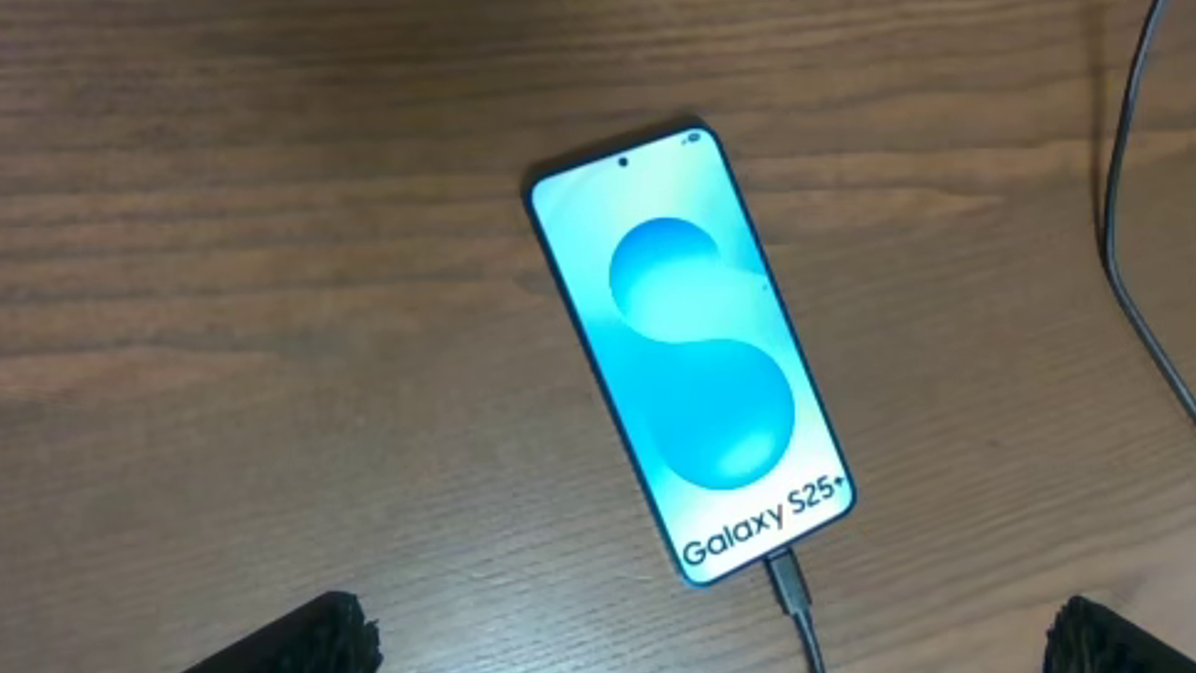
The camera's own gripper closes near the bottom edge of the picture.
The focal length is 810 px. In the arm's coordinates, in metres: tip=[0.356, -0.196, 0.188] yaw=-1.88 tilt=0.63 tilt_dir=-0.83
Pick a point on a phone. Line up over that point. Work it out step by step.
Phone: pixel (699, 352)
Spot straight below the gripper: (521, 496)
Gap right in the picture ≈ 0.060 m
Gap up in the picture ≈ 0.052 m
Picture right, in the arm's axes = (cos(yaw), sin(yaw)) = (cos(-1.88), sin(-1.88)) = (-0.304, -0.953)
Picture up, in the arm's axes = (-sin(yaw), cos(yaw)) = (0.953, -0.304)
Move = gap right × picture right + gap up × picture up = 0.060 × (-0.304, -0.953) + 0.052 × (0.953, -0.304) = (0.031, -0.073) m
Goal = tip + move = (0.356, -0.196) + (0.031, -0.073) = (0.387, -0.269) m
Distance to move = √(0.031² + (-0.073)²) = 0.079 m
Lined up before moving (within 0.02 m)? 0.079 ≥ 0.02, so no
